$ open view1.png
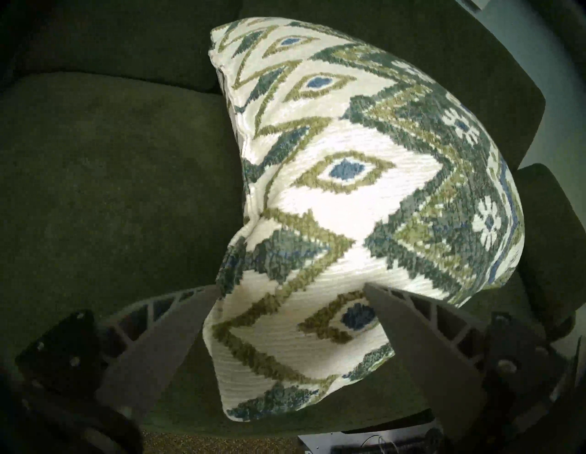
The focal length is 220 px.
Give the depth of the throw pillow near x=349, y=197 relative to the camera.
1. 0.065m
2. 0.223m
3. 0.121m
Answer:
3
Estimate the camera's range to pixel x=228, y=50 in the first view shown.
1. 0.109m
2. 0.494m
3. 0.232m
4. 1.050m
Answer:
3
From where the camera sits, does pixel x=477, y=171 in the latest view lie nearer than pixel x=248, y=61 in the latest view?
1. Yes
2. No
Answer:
1
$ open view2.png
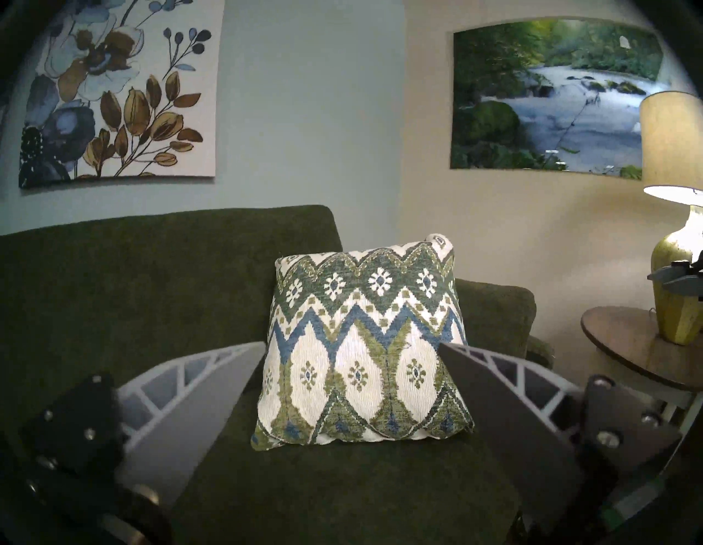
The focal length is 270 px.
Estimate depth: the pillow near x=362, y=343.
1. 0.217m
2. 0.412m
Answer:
2
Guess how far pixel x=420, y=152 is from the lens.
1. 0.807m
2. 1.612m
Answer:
2
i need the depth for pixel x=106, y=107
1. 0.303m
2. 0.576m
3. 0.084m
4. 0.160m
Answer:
2
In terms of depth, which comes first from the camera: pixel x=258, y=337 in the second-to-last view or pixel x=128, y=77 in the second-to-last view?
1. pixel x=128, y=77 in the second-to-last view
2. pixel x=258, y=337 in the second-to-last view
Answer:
2
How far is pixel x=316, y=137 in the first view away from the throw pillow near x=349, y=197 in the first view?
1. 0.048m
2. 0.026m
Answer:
1
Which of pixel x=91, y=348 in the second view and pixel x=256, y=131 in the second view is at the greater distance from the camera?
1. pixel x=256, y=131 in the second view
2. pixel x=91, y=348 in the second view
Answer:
1
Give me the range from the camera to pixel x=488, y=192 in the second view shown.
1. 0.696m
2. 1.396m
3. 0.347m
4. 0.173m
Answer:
2
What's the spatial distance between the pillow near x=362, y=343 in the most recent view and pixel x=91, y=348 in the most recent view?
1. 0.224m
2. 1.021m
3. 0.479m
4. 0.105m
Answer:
3
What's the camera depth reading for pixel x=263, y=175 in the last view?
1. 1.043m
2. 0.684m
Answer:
1
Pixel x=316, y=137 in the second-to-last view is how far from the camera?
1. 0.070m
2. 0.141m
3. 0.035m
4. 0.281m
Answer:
2
